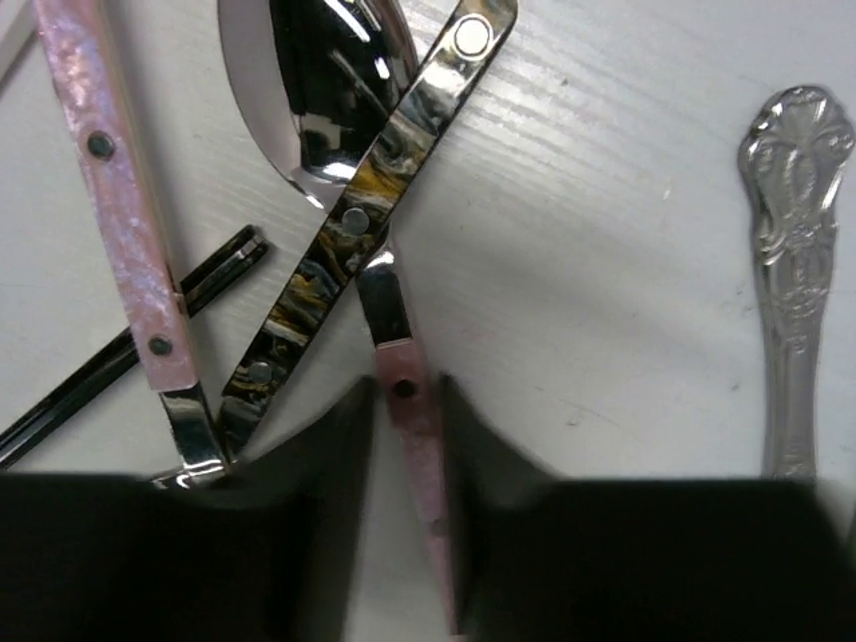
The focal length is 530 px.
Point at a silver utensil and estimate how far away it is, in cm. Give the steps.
Location: (797, 146)
Edge pixels: (766, 408), (803, 86)
Span in the image = √((803 − 766)² + (408 − 86)²) = 324 px
Real span ≈ 8.6 cm
Depth = focal length × real span ÷ span in the image = 530 × 8.6 ÷ 324 = 14.1 cm
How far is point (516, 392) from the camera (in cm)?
15.0
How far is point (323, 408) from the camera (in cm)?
15.2
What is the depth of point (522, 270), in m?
0.140
